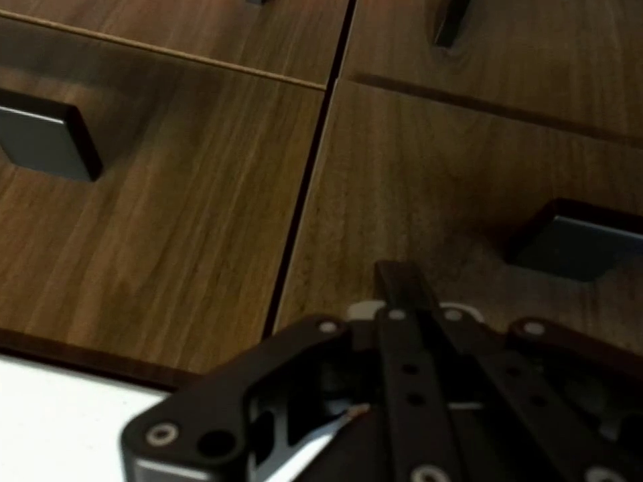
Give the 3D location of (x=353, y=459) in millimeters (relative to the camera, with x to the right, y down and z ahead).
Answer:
(5, 36, 82)

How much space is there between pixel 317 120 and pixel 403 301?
0.121 meters

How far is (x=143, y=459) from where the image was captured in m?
0.078

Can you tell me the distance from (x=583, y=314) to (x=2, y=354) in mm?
209

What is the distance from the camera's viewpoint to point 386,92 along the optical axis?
9.73 inches

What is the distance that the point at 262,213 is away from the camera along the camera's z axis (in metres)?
0.200

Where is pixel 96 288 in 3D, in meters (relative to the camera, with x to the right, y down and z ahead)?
(-0.081, 0.017, 0.173)

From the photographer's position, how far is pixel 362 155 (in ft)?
0.728

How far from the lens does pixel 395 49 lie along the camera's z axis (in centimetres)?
26.6

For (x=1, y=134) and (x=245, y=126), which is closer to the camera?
(x=1, y=134)

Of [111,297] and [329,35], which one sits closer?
[111,297]

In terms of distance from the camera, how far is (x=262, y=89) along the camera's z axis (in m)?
0.235

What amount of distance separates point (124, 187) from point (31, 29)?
108 millimetres

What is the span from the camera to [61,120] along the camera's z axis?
0.551ft

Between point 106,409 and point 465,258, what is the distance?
142 mm

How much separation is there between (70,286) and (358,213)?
0.113m

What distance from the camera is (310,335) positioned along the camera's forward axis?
4.53 inches

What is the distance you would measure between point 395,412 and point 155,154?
163 mm

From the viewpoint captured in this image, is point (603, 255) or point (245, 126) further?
point (245, 126)

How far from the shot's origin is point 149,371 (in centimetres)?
16.2

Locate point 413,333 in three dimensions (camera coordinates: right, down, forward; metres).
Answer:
(0.022, 0.022, 0.118)

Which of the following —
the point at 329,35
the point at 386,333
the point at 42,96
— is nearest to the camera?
the point at 386,333

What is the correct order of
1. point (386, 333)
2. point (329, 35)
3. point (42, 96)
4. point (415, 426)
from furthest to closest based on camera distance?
point (329, 35)
point (42, 96)
point (386, 333)
point (415, 426)
